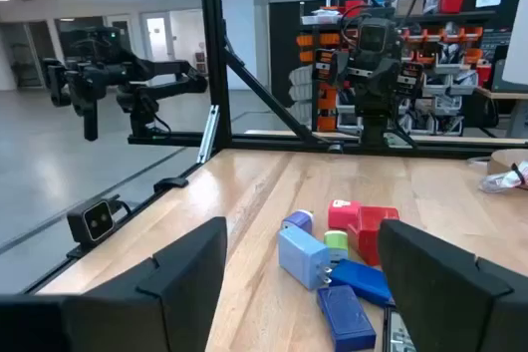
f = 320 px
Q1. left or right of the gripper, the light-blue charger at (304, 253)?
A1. right

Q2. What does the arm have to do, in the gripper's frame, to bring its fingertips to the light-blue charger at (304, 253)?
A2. right by 24 mm / down by 133 mm / forward by 180 mm

